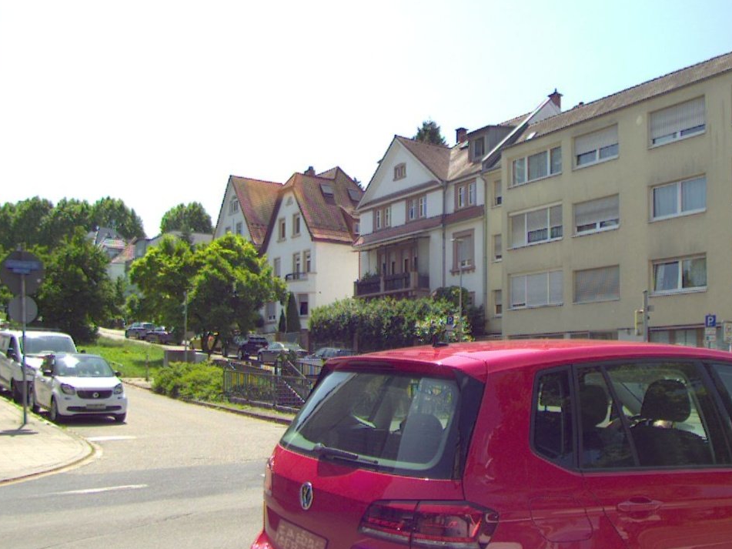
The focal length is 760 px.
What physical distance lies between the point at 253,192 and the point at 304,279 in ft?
53.3

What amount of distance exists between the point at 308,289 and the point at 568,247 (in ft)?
89.3

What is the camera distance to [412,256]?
157 feet

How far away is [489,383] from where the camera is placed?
278cm

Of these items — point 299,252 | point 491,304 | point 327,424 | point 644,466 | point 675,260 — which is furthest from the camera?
point 299,252

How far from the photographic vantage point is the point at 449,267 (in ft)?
150

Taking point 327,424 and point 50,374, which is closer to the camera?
point 327,424

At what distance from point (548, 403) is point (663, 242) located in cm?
2932

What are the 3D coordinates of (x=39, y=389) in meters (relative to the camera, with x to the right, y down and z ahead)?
(-7.81, 2.65, 17.70)

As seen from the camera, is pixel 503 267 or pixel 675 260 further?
pixel 503 267

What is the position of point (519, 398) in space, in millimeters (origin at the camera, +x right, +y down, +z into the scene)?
(585, 455, 2886)

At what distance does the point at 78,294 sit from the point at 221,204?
90.6 ft

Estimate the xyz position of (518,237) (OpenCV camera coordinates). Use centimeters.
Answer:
(754, -169, 3825)

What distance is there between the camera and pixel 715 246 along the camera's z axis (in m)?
29.5

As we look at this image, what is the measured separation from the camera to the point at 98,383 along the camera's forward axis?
1724 cm

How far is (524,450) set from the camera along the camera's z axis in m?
2.73

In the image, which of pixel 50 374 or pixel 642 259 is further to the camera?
pixel 642 259

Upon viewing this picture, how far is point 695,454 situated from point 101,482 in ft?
22.9

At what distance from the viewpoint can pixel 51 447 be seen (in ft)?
39.0

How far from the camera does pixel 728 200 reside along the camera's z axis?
29.3m

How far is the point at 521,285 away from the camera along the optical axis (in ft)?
124

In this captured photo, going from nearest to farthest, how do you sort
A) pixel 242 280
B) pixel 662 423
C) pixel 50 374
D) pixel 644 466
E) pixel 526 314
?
pixel 644 466, pixel 662 423, pixel 50 374, pixel 242 280, pixel 526 314

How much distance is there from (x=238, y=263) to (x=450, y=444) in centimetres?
3370
